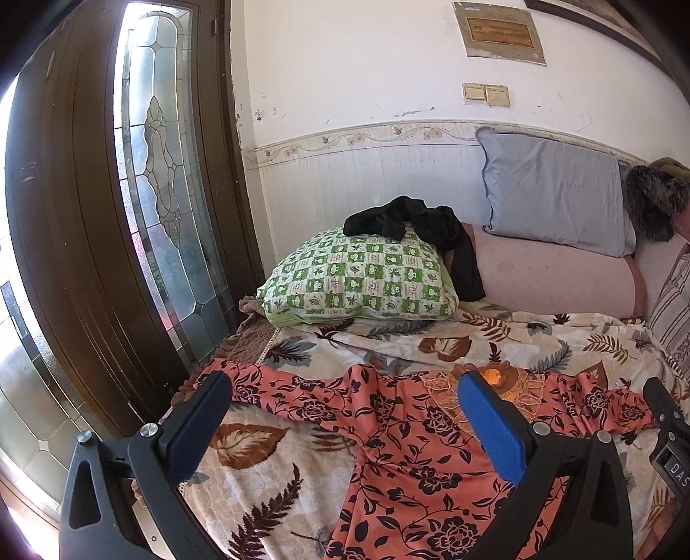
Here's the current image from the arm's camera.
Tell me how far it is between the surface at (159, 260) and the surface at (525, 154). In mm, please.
1283 mm.
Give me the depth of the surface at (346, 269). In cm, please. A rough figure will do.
65 cm.
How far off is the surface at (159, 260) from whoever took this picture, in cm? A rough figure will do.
76 cm.
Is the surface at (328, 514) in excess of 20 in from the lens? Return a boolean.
False
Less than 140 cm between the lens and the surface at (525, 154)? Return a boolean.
True
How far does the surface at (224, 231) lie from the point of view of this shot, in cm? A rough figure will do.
103 cm.
